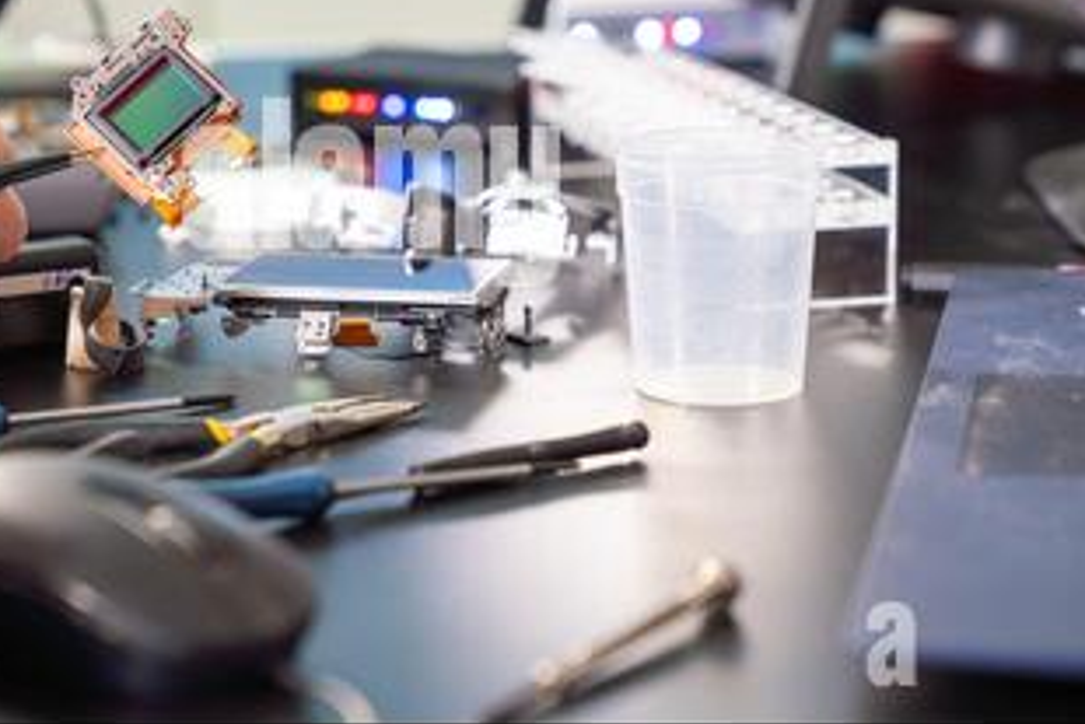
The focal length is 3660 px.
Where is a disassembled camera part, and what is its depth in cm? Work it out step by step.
Location: (372, 302)
Edge pixels: (211, 295), (505, 306)
Apparent size = √((505 - 211)² + (306 - 295)²) = 294 px
Actual size ≈ 9.9 cm
Depth = focal length · actual size / apparent size = 3660 · 9.9 / 294 = 123.2 cm
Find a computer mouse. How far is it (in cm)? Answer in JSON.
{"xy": [96, 578], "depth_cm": 88.3}
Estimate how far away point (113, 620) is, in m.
0.882
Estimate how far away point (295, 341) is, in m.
1.253
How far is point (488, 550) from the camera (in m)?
1.020
